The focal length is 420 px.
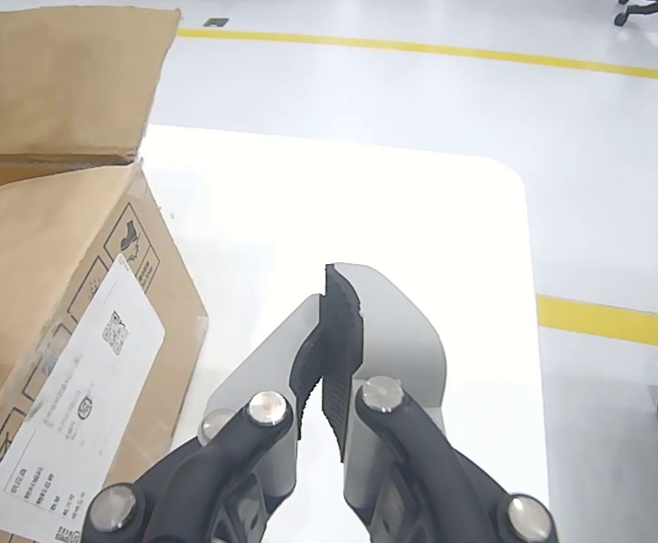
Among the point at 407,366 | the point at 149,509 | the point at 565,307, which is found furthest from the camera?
the point at 565,307

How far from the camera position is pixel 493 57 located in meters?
1.907

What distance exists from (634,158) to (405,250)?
4.906 feet

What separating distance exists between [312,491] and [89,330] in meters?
0.159

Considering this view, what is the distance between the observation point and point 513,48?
196.3cm

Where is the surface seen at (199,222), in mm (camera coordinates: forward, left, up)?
(432, 133, 49)

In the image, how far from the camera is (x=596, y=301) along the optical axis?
3.427 feet

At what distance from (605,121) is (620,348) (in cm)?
104.9

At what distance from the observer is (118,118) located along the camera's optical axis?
9.57 inches

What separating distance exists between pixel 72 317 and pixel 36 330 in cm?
2.1

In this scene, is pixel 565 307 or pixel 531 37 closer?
pixel 565 307

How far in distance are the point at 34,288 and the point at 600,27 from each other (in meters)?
2.754

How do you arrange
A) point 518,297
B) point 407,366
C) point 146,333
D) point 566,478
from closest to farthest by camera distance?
point 407,366, point 146,333, point 518,297, point 566,478

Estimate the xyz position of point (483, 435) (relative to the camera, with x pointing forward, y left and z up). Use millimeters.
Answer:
(272, -103, -110)

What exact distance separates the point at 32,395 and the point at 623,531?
0.952 meters

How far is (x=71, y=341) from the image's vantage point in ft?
0.635

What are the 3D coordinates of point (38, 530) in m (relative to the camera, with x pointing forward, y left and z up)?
(0.174, 0.130, -0.115)

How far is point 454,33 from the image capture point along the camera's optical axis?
6.835 ft

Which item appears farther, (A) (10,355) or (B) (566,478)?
(B) (566,478)

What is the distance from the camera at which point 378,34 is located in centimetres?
208.6

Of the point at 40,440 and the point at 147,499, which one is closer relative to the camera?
the point at 147,499

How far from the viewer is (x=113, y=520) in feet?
0.209

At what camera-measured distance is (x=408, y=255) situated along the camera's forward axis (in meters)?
0.377
